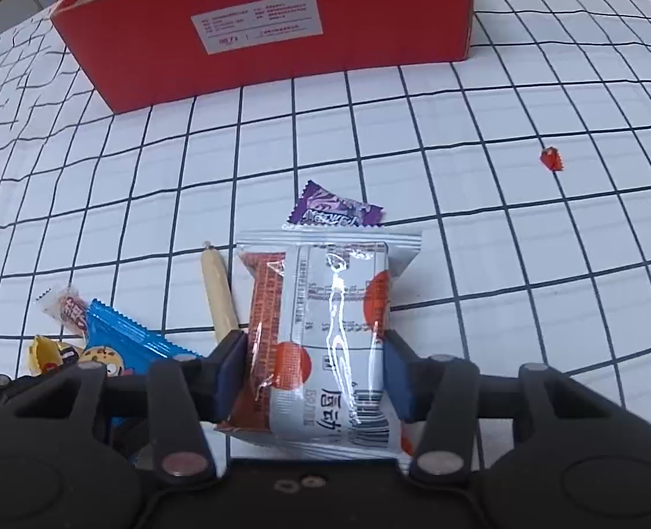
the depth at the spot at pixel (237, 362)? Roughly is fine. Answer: 123 mm
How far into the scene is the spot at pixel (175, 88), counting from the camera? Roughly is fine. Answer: 285 mm
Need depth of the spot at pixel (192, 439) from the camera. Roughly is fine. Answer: 63 mm
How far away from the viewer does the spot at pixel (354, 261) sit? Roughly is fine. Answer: 143 mm
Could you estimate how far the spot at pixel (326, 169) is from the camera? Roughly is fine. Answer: 246 mm
